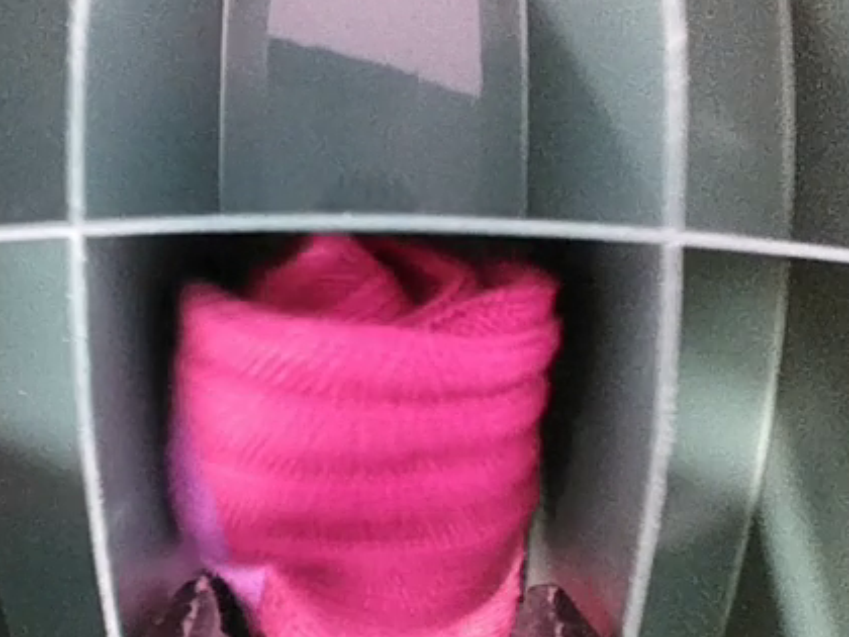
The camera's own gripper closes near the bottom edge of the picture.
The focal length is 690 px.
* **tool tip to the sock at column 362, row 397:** 3 centimeters
